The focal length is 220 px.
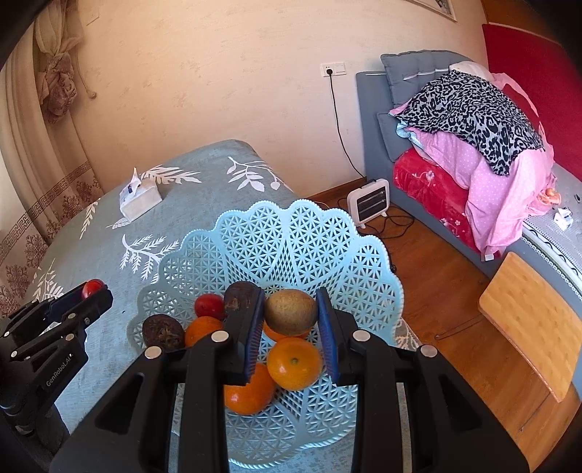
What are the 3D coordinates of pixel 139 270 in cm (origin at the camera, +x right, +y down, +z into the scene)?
(-22.4, 4.8, 28.1)

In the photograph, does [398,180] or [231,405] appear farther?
[398,180]

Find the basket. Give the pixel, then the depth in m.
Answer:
(291, 233), 0.215 m

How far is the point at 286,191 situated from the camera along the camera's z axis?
1.115 ft

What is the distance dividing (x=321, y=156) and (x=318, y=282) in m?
1.370

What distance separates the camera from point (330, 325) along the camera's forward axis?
3.38 inches

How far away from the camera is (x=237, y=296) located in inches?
7.01

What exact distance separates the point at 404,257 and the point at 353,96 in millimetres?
1076

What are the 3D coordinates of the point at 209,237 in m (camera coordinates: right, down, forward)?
(-0.083, -0.002, 0.225)

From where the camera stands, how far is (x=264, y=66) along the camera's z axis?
96.8 cm

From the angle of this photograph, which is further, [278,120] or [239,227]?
[278,120]

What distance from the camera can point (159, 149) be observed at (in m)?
1.017

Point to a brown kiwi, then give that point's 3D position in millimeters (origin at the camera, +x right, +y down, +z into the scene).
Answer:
[290, 312], at (1, 37, 107)

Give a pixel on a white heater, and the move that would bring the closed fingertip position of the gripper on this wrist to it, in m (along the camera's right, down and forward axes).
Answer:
(368, 198), offset (0.471, -0.271, 1.116)

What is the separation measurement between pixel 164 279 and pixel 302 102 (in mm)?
1311

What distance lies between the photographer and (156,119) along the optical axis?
3.031ft

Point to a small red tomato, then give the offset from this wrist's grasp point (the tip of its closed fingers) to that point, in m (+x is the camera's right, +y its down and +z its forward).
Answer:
(208, 306), offset (-0.072, 0.023, 0.055)

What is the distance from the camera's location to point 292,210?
21.0cm

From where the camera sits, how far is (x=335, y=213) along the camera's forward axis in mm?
180

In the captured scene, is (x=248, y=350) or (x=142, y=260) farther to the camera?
(x=142, y=260)

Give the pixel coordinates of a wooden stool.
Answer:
(531, 324)

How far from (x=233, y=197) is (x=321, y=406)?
1.054 feet
